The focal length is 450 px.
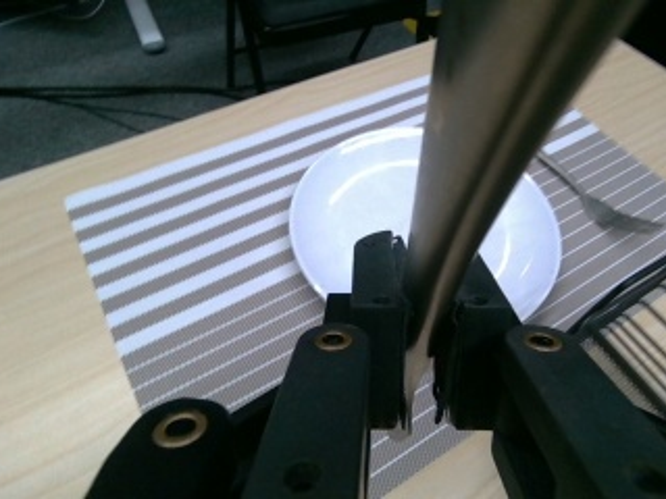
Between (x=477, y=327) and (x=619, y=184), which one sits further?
(x=619, y=184)

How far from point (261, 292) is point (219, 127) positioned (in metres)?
0.18

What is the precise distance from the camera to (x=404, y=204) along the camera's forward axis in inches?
14.01

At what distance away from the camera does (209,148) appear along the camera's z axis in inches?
15.79

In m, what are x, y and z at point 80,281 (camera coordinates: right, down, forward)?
(-0.173, 0.022, 0.326)

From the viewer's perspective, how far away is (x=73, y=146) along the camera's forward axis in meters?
1.33

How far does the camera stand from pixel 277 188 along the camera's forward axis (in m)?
0.37

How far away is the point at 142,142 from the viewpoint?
16.03 inches

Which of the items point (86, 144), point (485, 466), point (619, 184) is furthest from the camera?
point (86, 144)

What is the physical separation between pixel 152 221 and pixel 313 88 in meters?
0.20

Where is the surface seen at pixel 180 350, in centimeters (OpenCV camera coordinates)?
(-9.6, 6.4, 29.6)

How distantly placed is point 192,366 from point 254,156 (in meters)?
0.19

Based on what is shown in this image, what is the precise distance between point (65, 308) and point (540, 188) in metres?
0.37

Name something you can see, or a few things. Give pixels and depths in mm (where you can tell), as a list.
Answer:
- fork (600, 204): 358 mm
- knife (485, 156)
- white plate (350, 208): 353 mm

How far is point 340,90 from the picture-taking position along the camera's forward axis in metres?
0.45

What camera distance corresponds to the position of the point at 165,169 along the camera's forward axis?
15.24 inches

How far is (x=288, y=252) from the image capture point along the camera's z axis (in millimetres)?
338
